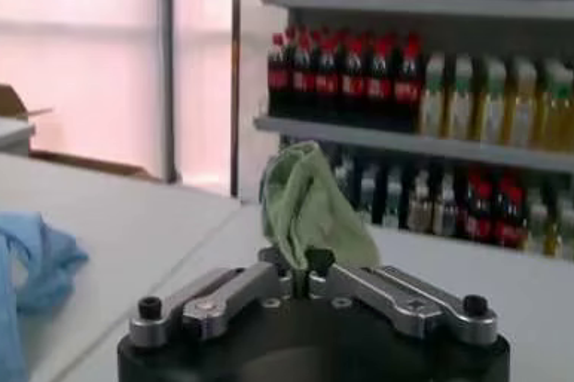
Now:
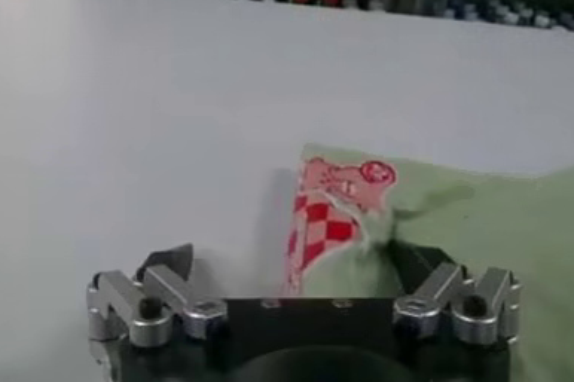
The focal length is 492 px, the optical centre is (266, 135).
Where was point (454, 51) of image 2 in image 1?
out of view
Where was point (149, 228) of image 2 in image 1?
out of view
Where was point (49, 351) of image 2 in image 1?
out of view
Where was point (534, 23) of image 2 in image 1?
out of view
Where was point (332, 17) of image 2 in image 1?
[538, 269]
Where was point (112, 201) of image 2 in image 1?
out of view
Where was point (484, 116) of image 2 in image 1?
out of view
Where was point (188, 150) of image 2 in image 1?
out of view
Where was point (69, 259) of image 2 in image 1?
out of view
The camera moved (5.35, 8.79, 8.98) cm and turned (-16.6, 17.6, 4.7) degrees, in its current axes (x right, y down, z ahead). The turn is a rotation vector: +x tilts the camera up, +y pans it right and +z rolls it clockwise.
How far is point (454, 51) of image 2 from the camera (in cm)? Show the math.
In image 1: out of view, so can't triangulate
Estimated depth ≈ 48.2 cm
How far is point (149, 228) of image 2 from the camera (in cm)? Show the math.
In image 1: out of view, so can't triangulate
Estimated depth ≈ 25.1 cm
